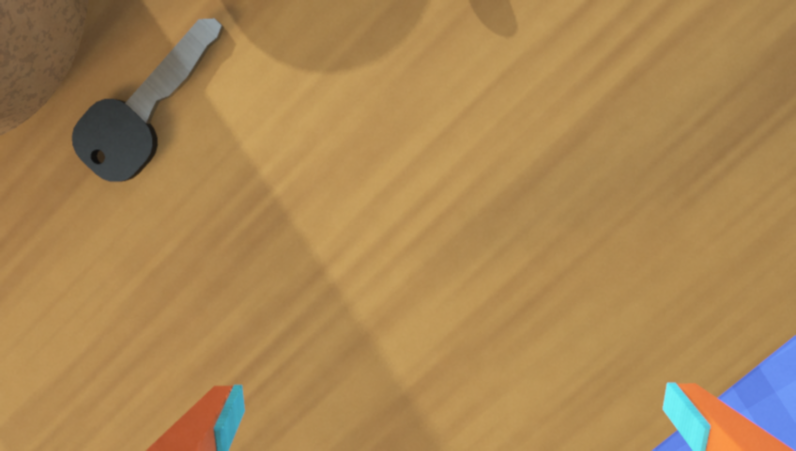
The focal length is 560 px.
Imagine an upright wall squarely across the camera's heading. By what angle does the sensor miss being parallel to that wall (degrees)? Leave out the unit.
81
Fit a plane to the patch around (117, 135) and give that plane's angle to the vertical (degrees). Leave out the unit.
90
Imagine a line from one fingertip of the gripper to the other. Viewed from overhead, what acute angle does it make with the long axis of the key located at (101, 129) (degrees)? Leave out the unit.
45
